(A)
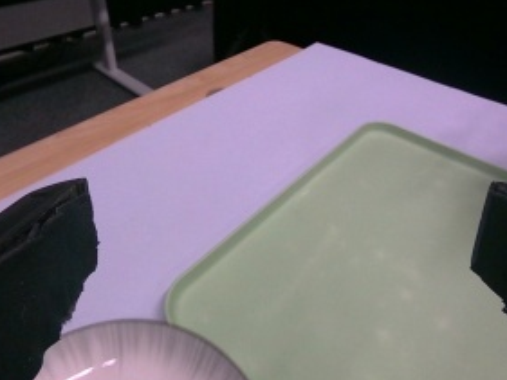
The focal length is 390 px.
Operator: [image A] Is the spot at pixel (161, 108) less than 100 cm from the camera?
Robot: Yep
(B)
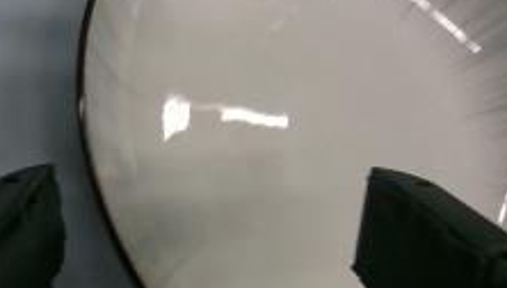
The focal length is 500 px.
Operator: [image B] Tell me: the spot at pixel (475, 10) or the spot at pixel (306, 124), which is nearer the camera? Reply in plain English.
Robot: I'd say the spot at pixel (306, 124).
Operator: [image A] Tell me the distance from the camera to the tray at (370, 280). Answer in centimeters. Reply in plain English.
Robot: 33.9 cm from the camera.
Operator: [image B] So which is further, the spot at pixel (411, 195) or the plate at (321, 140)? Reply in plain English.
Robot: The plate at (321, 140) is further away.
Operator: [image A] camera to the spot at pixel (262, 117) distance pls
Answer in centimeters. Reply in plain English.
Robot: Looks like 52.8 cm.
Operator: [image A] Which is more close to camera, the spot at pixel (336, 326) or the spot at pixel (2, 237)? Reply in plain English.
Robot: The spot at pixel (2, 237), it seems.
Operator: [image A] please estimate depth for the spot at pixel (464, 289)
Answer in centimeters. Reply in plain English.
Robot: Roughly 33.8 cm.
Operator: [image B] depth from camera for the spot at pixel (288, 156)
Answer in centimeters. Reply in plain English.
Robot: Around 17.0 cm.
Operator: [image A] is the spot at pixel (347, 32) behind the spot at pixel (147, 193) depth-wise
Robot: Yep
